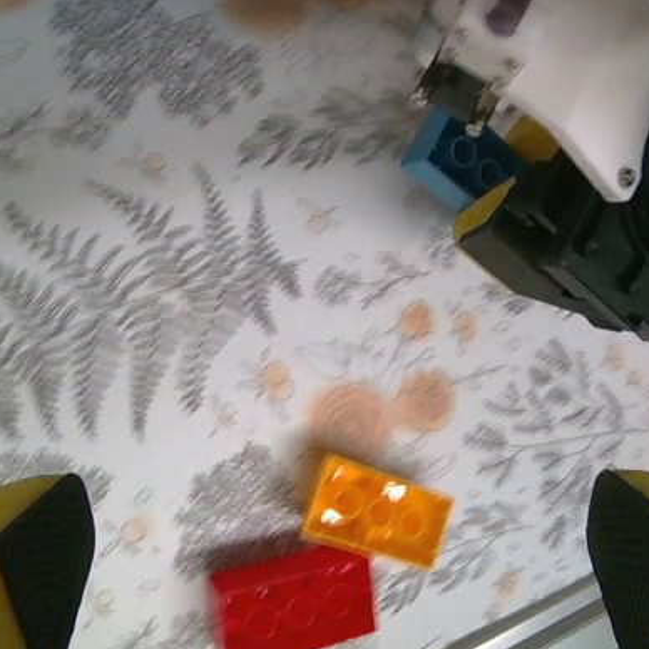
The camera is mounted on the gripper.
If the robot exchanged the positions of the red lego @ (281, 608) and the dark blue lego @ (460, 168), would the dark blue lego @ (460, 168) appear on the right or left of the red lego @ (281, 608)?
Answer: Left.
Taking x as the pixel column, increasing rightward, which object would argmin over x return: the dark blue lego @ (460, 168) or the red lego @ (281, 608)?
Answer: The red lego.
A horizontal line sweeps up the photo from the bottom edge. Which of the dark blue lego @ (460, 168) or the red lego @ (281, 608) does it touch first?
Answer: The red lego.
